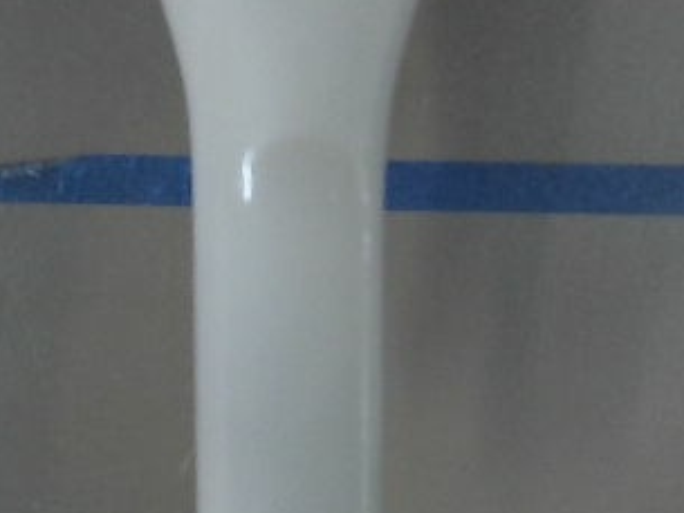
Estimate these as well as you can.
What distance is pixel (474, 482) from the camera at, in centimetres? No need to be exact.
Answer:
23 centimetres
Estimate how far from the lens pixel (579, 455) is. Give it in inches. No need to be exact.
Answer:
9 inches
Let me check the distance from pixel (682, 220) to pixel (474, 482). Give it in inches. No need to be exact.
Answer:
3 inches
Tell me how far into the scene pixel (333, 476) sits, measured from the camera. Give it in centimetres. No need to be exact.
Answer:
13 centimetres
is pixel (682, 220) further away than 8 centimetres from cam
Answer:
yes
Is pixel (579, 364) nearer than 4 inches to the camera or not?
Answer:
no
